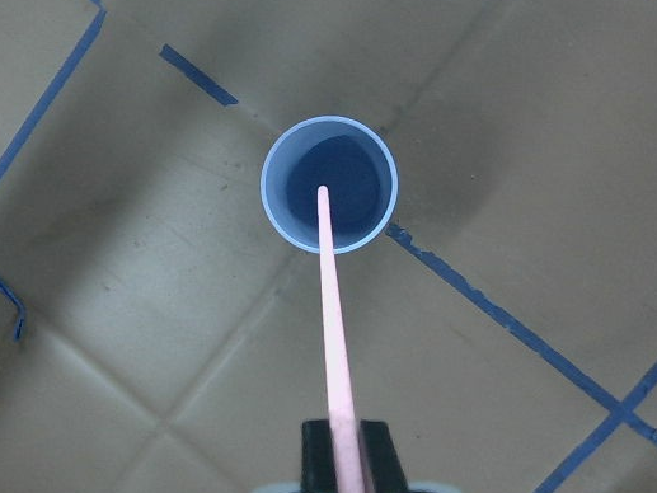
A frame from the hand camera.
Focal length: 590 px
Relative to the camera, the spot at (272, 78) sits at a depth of 44.2 centimeters.
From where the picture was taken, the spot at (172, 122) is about 45.5 centimeters away.
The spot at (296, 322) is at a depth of 45.2 centimeters.
